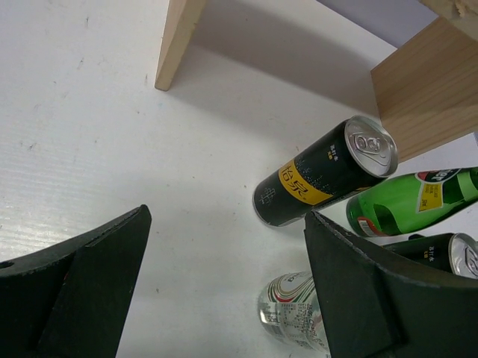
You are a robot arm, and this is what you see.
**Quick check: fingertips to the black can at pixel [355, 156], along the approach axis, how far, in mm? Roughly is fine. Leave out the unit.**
66

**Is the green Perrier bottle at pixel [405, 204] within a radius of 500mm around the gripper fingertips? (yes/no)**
yes

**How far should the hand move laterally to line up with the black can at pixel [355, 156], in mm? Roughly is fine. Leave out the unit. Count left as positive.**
-90

